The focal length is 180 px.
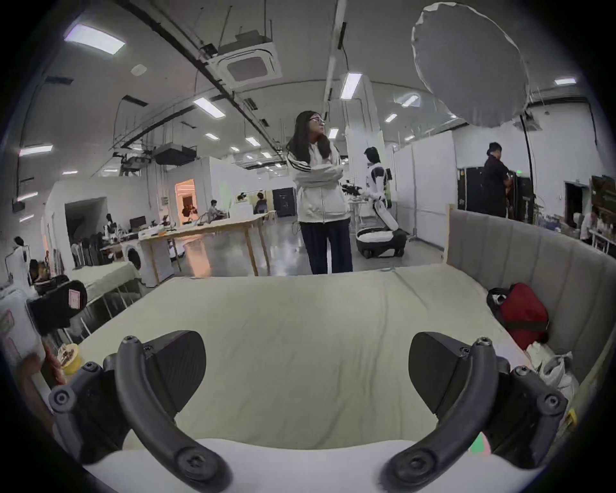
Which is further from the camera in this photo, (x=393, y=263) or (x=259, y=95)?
(x=259, y=95)

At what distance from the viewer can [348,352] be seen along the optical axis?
0.484 meters

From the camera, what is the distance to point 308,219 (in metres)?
1.320

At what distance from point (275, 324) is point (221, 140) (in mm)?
8211

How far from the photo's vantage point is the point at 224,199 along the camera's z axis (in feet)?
21.785

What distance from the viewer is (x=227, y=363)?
1.493 feet

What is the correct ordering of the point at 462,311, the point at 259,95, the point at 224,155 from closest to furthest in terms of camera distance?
the point at 462,311, the point at 259,95, the point at 224,155

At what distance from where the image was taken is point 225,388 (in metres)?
0.363

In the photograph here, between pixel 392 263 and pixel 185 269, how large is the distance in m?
3.380

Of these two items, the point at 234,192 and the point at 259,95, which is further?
the point at 234,192

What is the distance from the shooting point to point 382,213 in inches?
94.40

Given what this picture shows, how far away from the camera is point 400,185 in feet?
10.975

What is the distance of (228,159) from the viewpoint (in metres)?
6.787

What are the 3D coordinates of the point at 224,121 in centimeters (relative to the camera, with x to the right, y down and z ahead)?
(-314.6, -472.3, 531.5)

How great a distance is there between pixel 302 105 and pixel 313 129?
20.738 feet

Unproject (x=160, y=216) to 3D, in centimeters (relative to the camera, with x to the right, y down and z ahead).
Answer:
(-602.9, -124.1, 576.9)

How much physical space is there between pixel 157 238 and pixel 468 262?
2988mm

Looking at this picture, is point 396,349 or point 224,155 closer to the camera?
point 396,349

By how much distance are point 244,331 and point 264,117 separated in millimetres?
7946

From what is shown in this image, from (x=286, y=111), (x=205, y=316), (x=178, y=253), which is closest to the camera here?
(x=205, y=316)

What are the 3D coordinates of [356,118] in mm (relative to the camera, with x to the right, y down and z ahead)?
(1572, -4152, 4806)

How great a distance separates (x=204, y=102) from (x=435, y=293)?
4.896 metres

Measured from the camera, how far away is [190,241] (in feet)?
17.713
